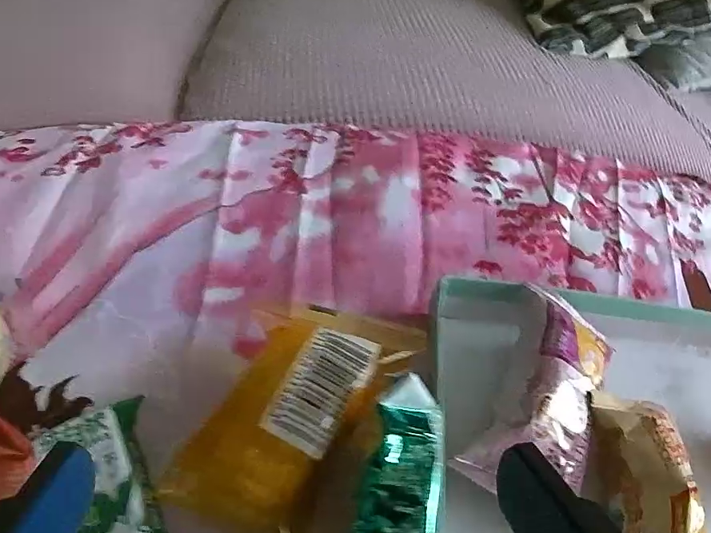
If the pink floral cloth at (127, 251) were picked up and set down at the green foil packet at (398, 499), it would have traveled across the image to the right.
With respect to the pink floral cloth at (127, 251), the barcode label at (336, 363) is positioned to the right in the frame.
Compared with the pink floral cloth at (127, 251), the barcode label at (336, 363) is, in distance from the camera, closer.
